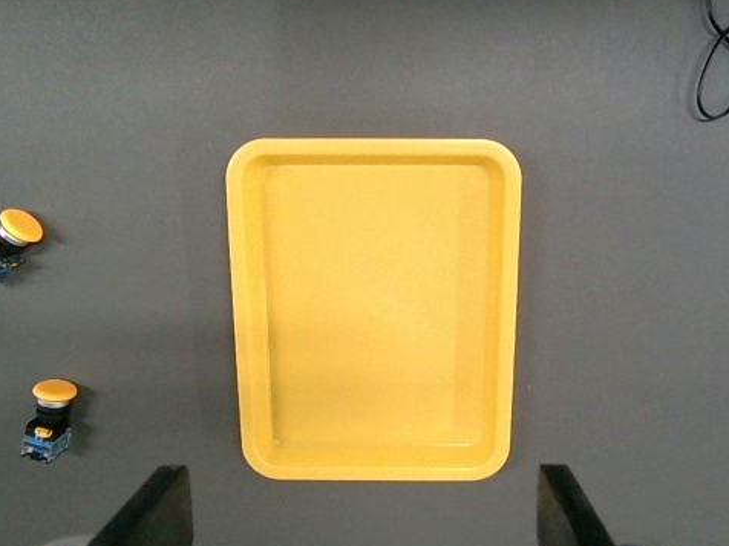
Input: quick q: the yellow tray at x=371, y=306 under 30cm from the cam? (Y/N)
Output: N
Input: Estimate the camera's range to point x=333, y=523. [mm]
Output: 635mm
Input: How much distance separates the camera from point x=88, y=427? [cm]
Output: 63.2cm
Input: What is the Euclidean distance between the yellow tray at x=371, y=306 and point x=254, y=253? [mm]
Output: 123mm
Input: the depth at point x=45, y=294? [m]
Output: 0.605m
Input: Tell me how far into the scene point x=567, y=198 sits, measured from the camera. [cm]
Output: 55.1cm
